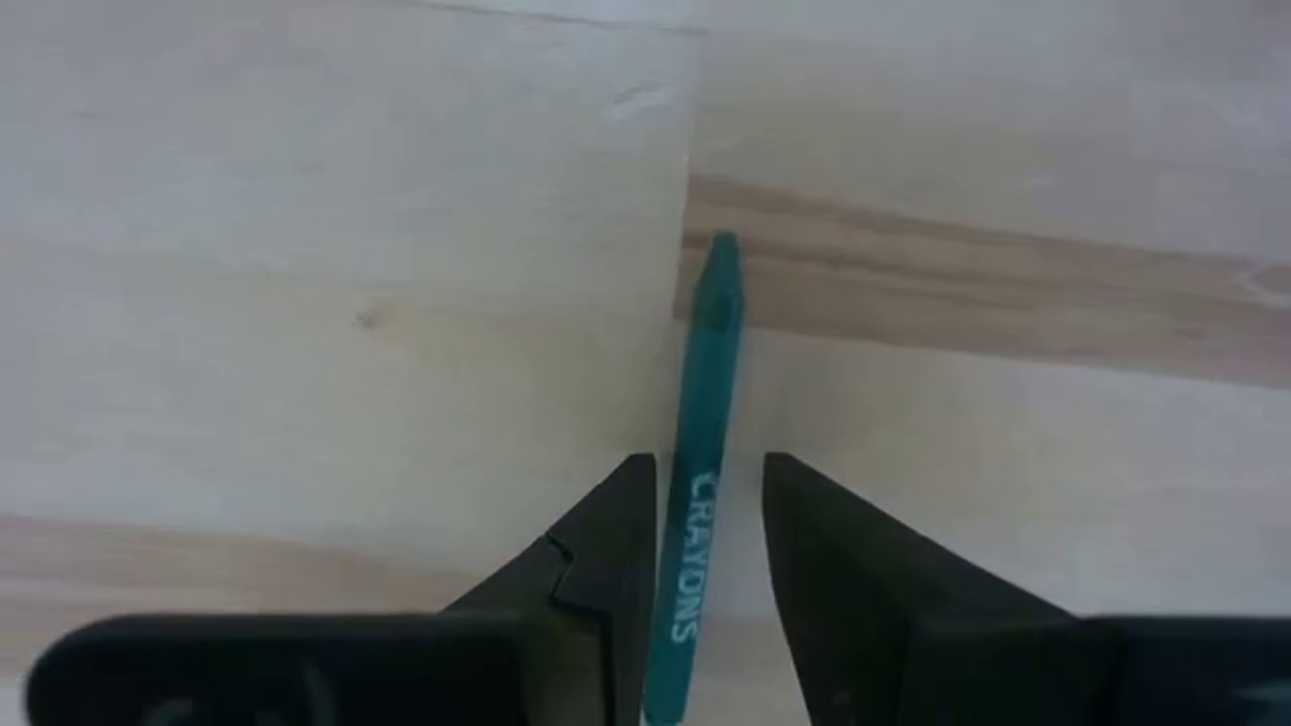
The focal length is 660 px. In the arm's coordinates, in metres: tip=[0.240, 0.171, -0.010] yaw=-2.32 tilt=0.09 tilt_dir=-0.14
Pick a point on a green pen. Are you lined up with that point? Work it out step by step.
Green pen: pixel (719, 291)
Where the gripper would land: (711, 479)
Gap right in the picture ≈ 0.000 m
Gap up in the picture ≈ 0.032 m
Picture right, in the arm's axes = (cos(yaw), sin(yaw)) = (cos(-2.32), sin(-2.32)) = (-0.681, -0.732)
Picture up, in the arm's axes = (-sin(yaw), cos(yaw)) = (0.732, -0.681)
Move = gap right × picture right + gap up × picture up = 0.000 × (-0.681, -0.732) + 0.032 × (0.732, -0.681) = (0.023, -0.022) m
Goal = tip + move = (0.240, 0.171) + (0.023, -0.022) = (0.263, 0.149) m
Length of the move = √(0.023² + (-0.022)²) = 0.032 m
Lined up (within 0.02 m)? 0.032 ≥ 0.02, so no
